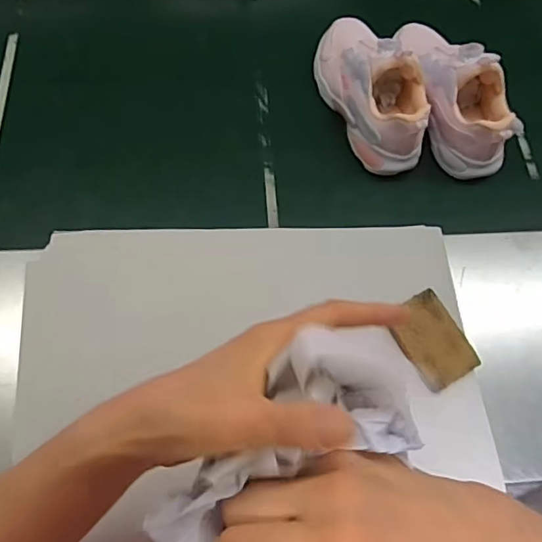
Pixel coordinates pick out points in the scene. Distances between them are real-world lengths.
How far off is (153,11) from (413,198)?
0.488m

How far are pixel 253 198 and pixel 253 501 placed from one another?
1.273ft

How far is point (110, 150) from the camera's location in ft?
1.930

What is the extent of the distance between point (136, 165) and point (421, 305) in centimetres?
34.5

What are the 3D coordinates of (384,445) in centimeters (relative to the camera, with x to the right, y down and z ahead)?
(5.0, 7.6, 23.8)

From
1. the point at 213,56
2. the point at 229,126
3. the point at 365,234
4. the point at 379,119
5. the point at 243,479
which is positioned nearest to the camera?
the point at 243,479

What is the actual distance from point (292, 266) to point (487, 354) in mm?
204

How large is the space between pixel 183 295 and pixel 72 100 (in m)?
0.311

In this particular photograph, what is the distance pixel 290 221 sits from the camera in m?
0.573

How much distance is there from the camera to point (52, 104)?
1.966 ft

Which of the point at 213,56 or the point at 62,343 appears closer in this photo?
the point at 62,343

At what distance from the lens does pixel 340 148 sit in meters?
0.610

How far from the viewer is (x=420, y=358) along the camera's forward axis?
42.7 cm

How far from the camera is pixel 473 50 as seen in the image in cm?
54.3

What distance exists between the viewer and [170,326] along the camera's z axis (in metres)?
0.451

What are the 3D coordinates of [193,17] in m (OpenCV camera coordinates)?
(-0.120, -0.393, 0.775)

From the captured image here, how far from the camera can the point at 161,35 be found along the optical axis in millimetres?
704

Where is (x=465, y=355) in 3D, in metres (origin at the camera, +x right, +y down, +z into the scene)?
(0.159, 0.067, 0.435)

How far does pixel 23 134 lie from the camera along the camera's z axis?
1.914 ft

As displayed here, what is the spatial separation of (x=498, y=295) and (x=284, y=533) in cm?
39.0

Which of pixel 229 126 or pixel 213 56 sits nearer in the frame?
pixel 229 126

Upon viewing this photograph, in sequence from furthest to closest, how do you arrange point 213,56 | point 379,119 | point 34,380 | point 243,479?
1. point 213,56
2. point 379,119
3. point 34,380
4. point 243,479

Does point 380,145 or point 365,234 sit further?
point 380,145
